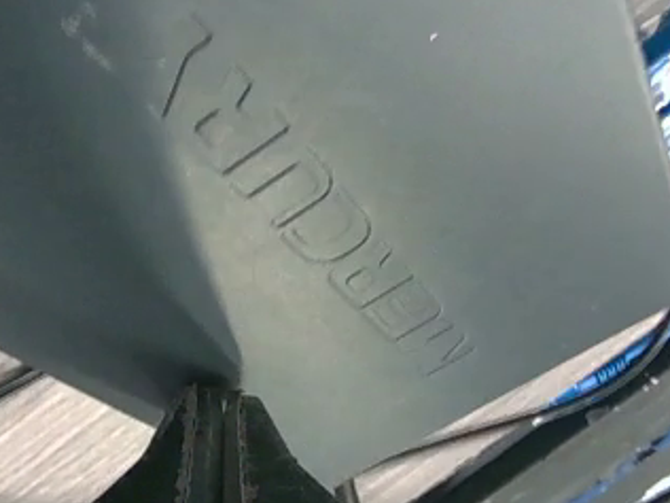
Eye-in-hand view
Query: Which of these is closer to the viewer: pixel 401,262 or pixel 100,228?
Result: Pixel 100,228.
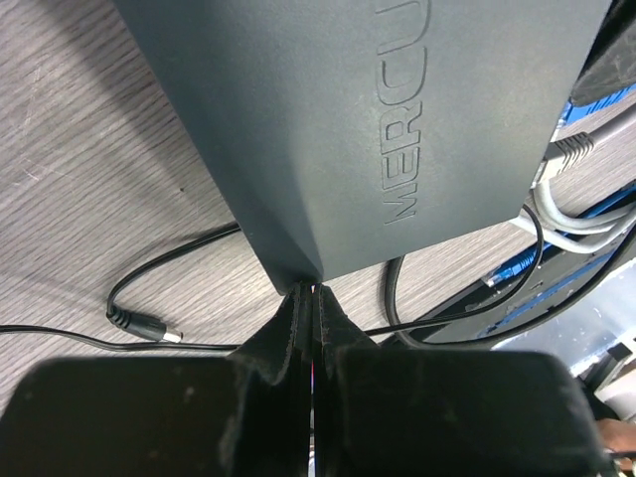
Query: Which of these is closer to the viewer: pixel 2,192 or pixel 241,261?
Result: Pixel 2,192.
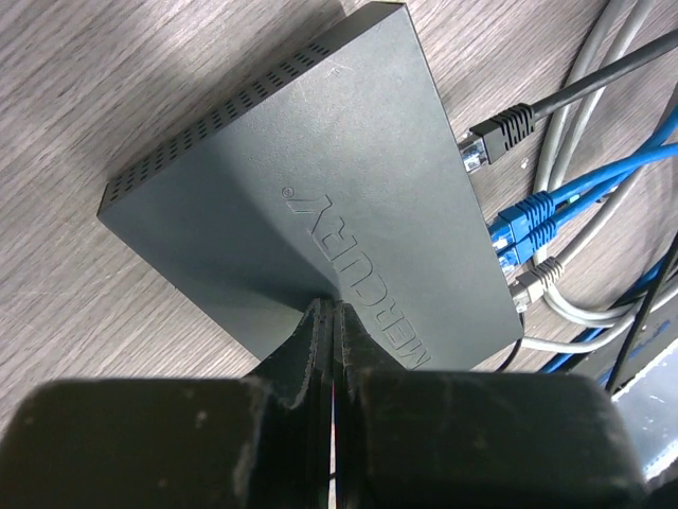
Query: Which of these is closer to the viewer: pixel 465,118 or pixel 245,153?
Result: Pixel 245,153.
